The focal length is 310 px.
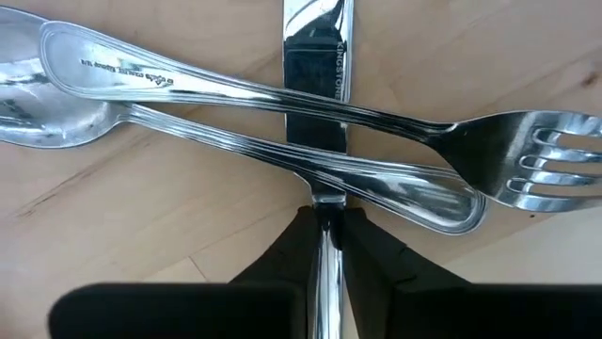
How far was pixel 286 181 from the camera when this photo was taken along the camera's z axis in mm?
95

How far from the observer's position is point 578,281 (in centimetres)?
10.6

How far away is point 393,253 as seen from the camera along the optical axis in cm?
7.2

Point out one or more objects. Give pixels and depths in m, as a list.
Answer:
- fork (527, 154): 0.078 m
- silver knife (315, 56): 0.083 m
- spoon (56, 122): 0.084 m

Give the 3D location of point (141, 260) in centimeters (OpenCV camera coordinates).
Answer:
(-5.9, 3.2, 11.0)

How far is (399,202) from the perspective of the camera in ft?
0.306

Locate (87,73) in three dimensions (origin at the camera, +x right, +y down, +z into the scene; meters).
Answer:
(-0.056, -0.026, 0.078)

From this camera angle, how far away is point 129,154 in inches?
3.81

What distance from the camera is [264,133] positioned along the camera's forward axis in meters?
0.089

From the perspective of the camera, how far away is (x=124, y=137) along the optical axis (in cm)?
9.4

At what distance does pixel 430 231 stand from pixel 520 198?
28 mm

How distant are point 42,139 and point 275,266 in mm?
78

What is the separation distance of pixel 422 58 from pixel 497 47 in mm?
21

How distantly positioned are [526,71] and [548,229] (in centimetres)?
5.3

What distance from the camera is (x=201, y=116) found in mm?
87
